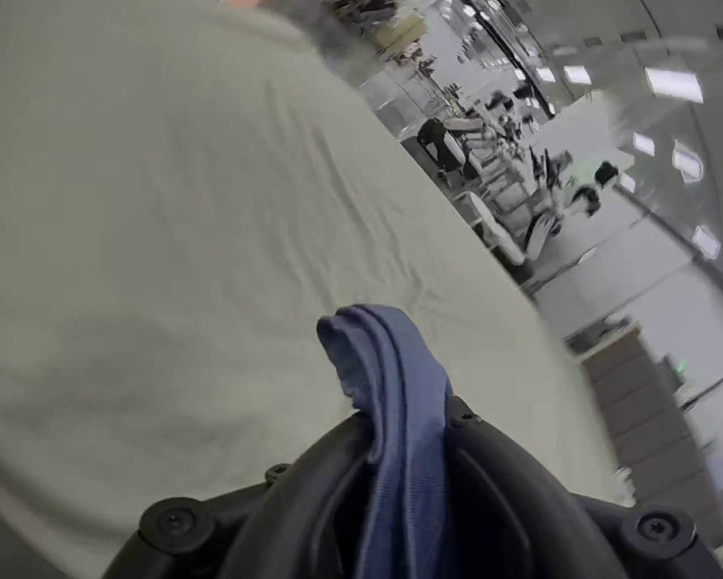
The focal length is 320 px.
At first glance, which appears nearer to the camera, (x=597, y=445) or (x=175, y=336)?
(x=175, y=336)

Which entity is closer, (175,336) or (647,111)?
(175,336)

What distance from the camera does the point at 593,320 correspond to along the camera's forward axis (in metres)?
2.507

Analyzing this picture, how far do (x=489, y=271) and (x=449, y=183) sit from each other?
2.957 meters

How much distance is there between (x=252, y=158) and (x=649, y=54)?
7.882 m

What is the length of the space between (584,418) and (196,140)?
48.67 inches

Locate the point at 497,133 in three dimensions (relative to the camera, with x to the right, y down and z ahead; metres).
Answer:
(1.578, -1.878, 3.282)

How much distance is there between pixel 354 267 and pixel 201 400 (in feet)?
0.870

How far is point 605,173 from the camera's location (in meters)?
2.088

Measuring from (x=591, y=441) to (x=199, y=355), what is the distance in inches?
43.74

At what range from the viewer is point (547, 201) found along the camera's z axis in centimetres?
238.5

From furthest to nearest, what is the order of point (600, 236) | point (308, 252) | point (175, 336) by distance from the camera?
1. point (600, 236)
2. point (308, 252)
3. point (175, 336)

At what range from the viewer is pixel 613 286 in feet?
8.265

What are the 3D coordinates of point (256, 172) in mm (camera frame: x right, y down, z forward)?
(-135, -140, 371)

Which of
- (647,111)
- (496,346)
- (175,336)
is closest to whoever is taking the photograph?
(175,336)

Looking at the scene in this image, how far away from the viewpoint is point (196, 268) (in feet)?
0.838

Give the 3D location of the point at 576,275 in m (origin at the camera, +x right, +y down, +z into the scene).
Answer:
(2.422, -0.119, 3.053)

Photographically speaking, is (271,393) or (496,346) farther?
(496,346)

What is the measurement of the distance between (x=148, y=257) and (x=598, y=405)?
61.96 inches

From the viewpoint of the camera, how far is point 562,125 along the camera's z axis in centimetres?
468.3

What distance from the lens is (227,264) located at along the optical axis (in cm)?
28.1

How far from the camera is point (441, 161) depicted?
3.616 m

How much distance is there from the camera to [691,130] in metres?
3.750
